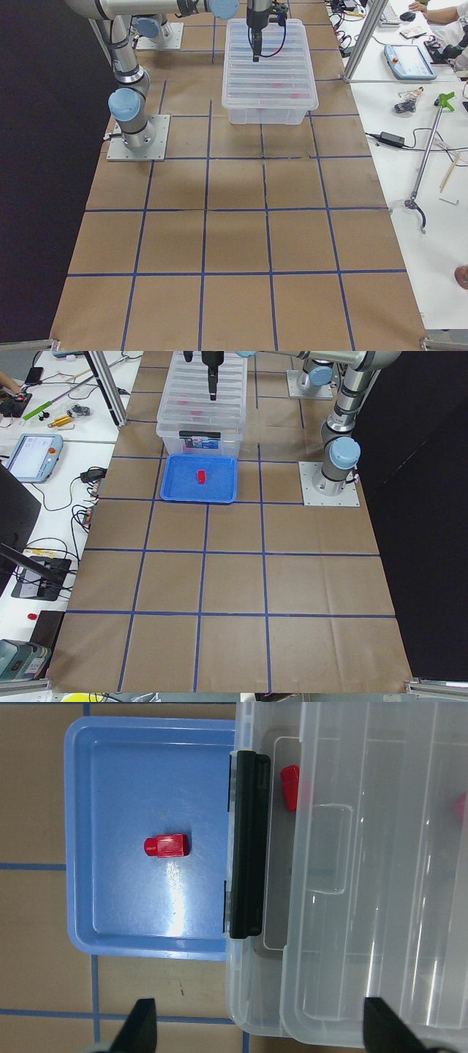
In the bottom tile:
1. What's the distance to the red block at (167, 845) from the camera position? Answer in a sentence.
I'd say 470 millimetres.
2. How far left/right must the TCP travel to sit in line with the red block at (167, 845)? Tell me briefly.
Close to 108 millimetres left.
